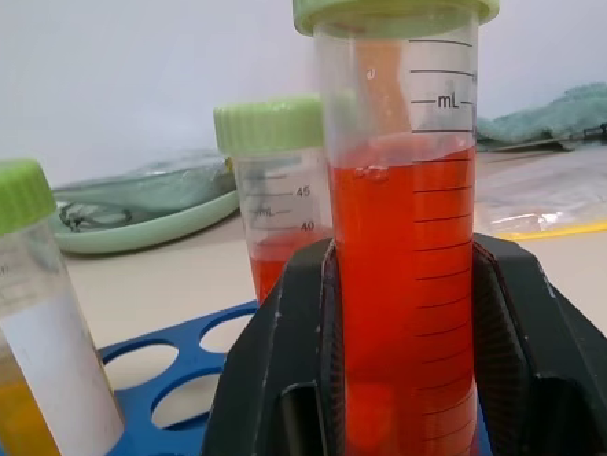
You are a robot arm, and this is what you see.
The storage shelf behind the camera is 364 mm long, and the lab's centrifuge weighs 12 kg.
Input: How far is the point at (129, 179) from the red tube at (398, 269)? Answer in centimeters.
Output: 45.2 cm
Input: is the point at (192, 173) further away than 20 cm from cam
Write 1 for yes and 0 for no.
Output: 1
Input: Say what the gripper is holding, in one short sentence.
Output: The gripper is holding a clear tube of red liquid with a green cap.
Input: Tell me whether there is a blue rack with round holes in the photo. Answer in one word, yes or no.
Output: Yes
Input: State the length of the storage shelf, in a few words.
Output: 364 mm
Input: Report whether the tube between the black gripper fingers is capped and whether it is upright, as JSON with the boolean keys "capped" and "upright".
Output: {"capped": true, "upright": true}
Input: Could you estimate how far the red tube at (398, 269) is from the camera? Answer in centimeters.
Output: 8.5 cm
Input: Please verify whether the lens is less than 80 cm from the point at (129, 179). Write 1 for yes and 0 for no.
Output: 1
